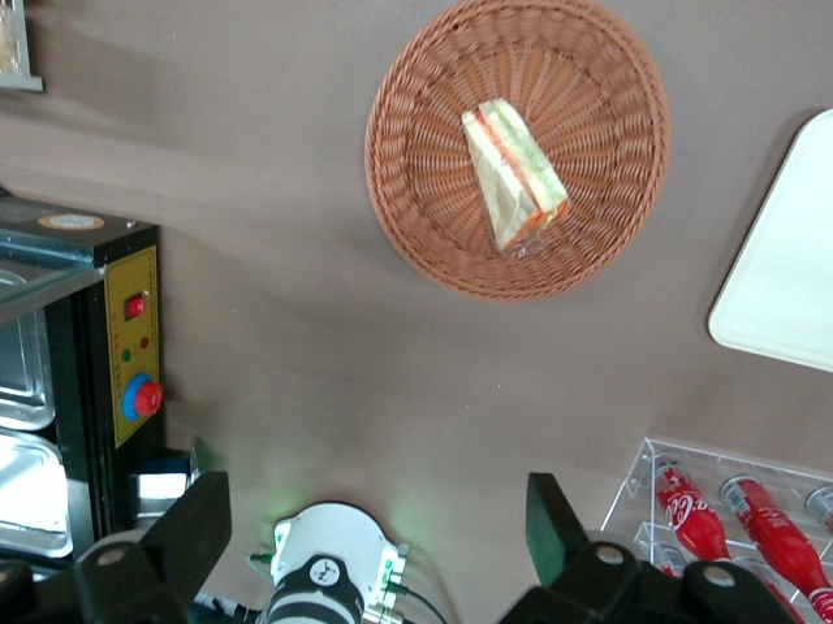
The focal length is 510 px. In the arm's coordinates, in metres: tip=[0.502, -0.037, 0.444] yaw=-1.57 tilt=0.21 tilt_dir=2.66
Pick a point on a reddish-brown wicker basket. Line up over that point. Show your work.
Reddish-brown wicker basket: at (417, 221)
Spot straight below the gripper: (443, 234)
Offset right in the picture ≈ -0.028 m
Offset up in the picture ≈ 0.016 m
Picture right, in the arm's axes = (cos(yaw), sin(yaw)) = (cos(-1.57), sin(-1.57)) = (0.001, -1.000)
Picture up, in the arm's axes = (-sin(yaw), cos(yaw)) = (1.000, 0.001)
Move = offset right × picture right + offset up × picture up = -0.028 × (0.001, -1.000) + 0.016 × (1.000, 0.001) = (0.016, 0.028) m
Goal = tip + move = (0.502, -0.037) + (0.016, 0.028) = (0.518, -0.009) m
Distance to move = √(0.016² + 0.028²) = 0.032 m
Lined up before moving (within 0.02 m)? 0.032 ≥ 0.02, so no
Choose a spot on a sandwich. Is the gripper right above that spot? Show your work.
Sandwich: at (513, 176)
Spot straight below the gripper: (443, 234)
Offset right in the picture ≈ 0.066 m
Offset up in the picture ≈ 0.070 m
Picture right, in the arm's axes = (cos(yaw), sin(yaw)) = (cos(-1.57), sin(-1.57)) = (0.001, -1.000)
Picture up, in the arm's axes = (-sin(yaw), cos(yaw)) = (1.000, 0.001)
Move = offset right × picture right + offset up × picture up = 0.066 × (0.001, -1.000) + 0.070 × (1.000, 0.001) = (0.070, -0.066) m
Goal = tip + move = (0.502, -0.037) + (0.070, -0.066) = (0.572, -0.103) m
Distance to move = √(0.070² + (-0.066)²) = 0.096 m
Lined up (within 0.02 m)? 0.096 ≥ 0.02, so no
